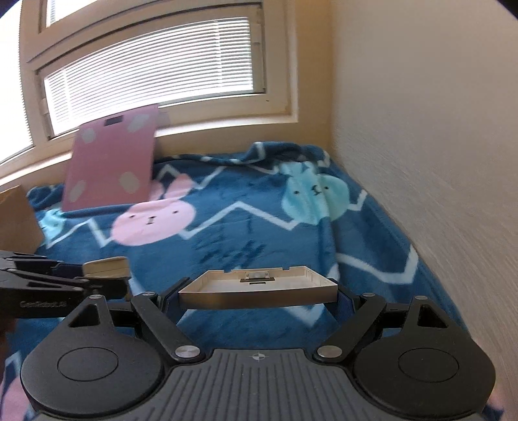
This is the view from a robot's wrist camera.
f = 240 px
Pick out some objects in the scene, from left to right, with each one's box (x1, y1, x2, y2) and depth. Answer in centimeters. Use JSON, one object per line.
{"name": "blue bunny blanket", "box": [0, 142, 462, 413], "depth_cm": 40.6}
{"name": "white window blind", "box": [44, 17, 254, 135], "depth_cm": 49.4}
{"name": "pink polka dot board", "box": [62, 105, 158, 211], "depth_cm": 46.4}

